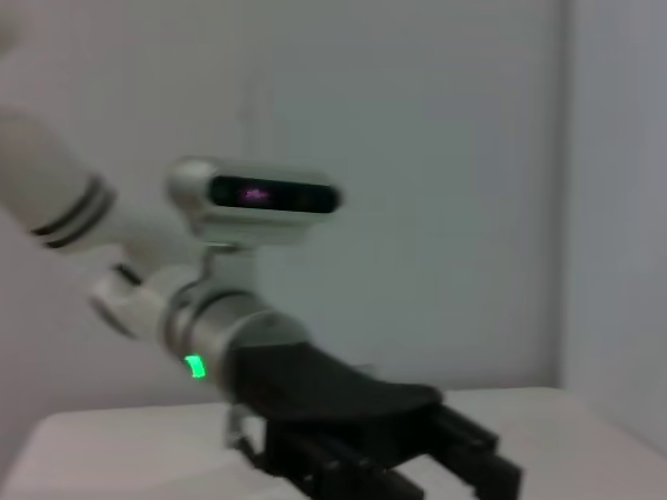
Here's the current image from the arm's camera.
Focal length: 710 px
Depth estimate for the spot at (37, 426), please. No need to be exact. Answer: 28 inches.
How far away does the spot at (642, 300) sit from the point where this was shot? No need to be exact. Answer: 28 inches.
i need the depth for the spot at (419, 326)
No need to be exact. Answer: 32 inches.
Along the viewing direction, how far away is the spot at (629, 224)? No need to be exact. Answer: 28 inches.
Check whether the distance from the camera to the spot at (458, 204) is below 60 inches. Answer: Yes.
